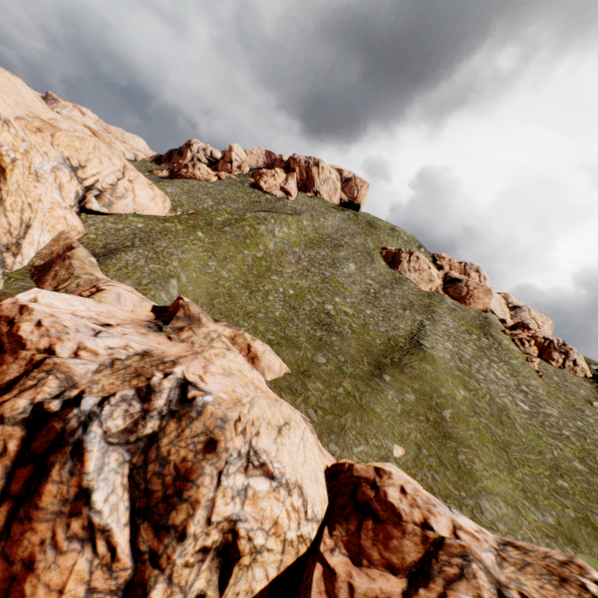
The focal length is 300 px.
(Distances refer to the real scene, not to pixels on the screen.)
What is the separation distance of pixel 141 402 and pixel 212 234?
33.9 m

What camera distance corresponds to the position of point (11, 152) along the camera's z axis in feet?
72.3

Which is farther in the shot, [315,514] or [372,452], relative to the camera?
[372,452]

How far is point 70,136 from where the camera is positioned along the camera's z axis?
105ft

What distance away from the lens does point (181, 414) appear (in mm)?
11570

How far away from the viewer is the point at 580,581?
9.91m

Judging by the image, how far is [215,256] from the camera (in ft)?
127

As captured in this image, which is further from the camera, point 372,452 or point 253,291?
point 253,291

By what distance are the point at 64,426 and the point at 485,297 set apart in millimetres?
66003

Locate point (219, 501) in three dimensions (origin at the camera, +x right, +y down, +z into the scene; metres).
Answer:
(-2.72, 6.89, 10.18)

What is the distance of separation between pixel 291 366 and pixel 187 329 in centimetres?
980

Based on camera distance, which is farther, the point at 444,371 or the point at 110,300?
the point at 444,371

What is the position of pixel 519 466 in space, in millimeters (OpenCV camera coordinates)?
(17449, 13243, 23609)

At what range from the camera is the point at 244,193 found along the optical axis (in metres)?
76.2

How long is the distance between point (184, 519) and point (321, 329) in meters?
26.5

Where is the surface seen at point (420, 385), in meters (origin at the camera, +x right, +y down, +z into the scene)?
(11.64, 8.32, 28.77)

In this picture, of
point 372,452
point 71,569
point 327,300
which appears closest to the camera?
point 71,569

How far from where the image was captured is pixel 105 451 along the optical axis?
1003cm

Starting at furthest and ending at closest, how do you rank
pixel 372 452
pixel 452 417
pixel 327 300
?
pixel 327 300 > pixel 452 417 > pixel 372 452

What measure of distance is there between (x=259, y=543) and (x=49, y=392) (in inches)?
367

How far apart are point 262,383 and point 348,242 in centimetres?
5107

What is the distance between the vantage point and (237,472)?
1078 centimetres

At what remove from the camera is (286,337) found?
103ft
